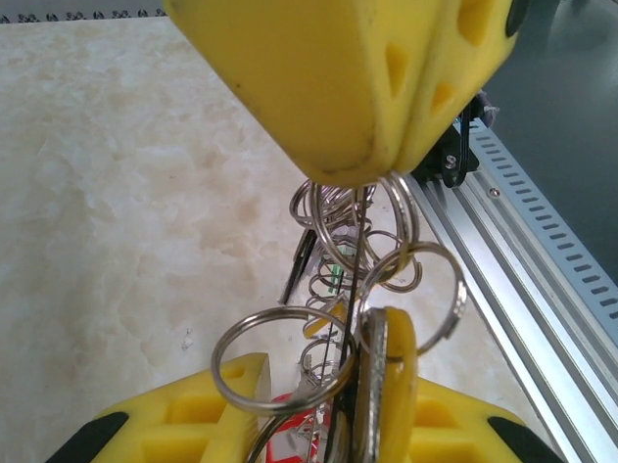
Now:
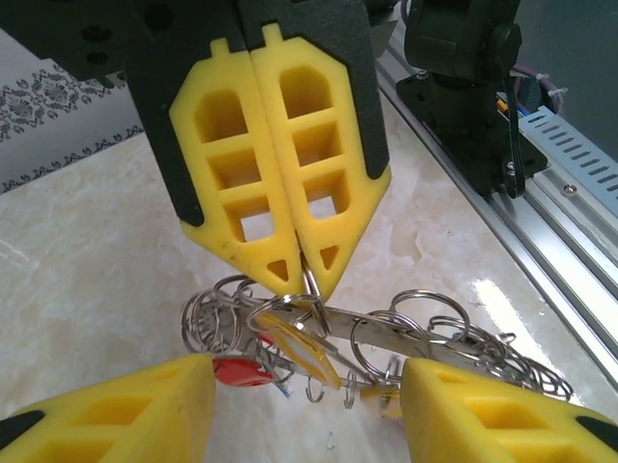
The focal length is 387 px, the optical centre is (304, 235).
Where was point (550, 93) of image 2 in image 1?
[486, 108]
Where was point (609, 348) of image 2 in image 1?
[511, 336]
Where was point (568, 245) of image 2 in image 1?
[487, 241]
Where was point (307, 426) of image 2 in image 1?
hidden
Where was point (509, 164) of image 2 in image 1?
[448, 158]
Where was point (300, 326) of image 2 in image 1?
moved
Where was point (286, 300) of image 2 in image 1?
moved
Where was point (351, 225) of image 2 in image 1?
moved
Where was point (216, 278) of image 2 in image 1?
[115, 204]
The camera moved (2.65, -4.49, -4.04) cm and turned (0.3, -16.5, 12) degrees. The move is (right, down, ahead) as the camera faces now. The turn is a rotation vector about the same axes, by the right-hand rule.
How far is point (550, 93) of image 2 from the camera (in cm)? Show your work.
In image 1: (486, 108)
Lens distortion: small
Corrected for the turn = (486, 108) rotated by (-0.3, 16.5, -12) degrees = (607, 31)
Shift in y = 31 - 93 = -62 px
Pixels from centre = 31 - 235 = -204 px
Depth = (focal length × move down - pixels from centre × move ahead) / shift = (387 × (-4.49) - (-204) × (-4.04)) / (-62) = (-1737.63 - 824.16) / (-62) = -2561.79 / (-62) = 41.3 cm
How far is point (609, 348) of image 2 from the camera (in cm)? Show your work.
In image 1: (511, 336)
Lens distortion: small
Corrected for the turn = (511, 336) rotated by (-0.3, 16.5, -12) degrees = (709, 293)
Shift in x = 709 - 609 = 100 px
Pixels from centre = 709 - 304 = 405 px
Depth = (focal length × move right - pixels from centre × move ahead) / shift = (387 × 2.65 - 405 × (-4.04)) / 100 = (1025.55 - (-1636.2)) / 100 = 2661.75 / 100 = 26.6 cm
